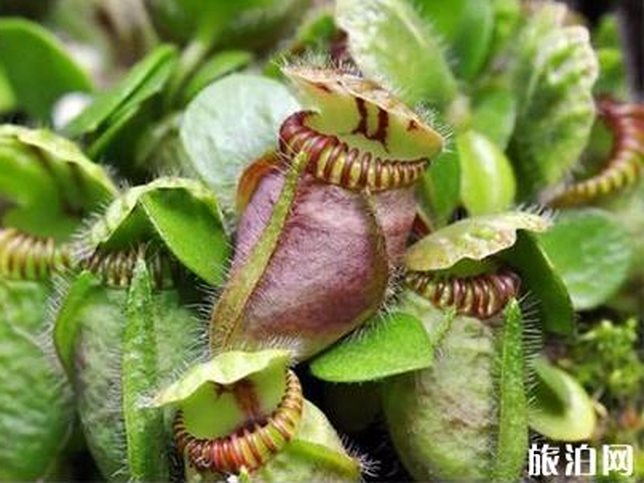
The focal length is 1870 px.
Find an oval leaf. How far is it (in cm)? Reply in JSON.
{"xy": [552, 98], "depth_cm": 26.7}
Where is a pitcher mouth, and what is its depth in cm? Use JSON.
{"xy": [345, 159], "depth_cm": 23.1}
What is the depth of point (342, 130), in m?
0.23
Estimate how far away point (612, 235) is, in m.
0.27
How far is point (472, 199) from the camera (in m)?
0.26
